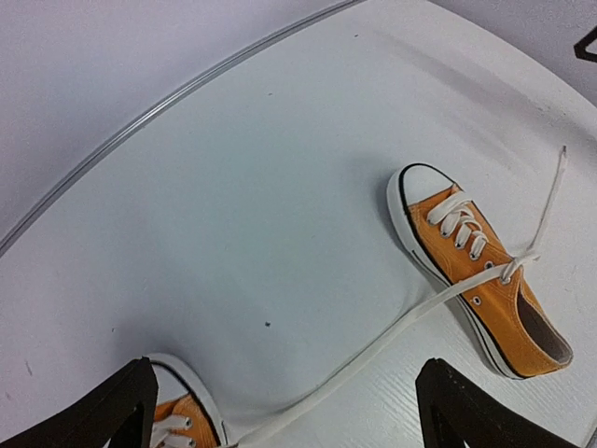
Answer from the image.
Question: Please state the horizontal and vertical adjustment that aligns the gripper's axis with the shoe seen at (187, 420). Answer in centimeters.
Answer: left by 8.2; down by 14.8

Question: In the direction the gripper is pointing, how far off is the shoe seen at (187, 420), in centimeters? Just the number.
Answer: 5.7

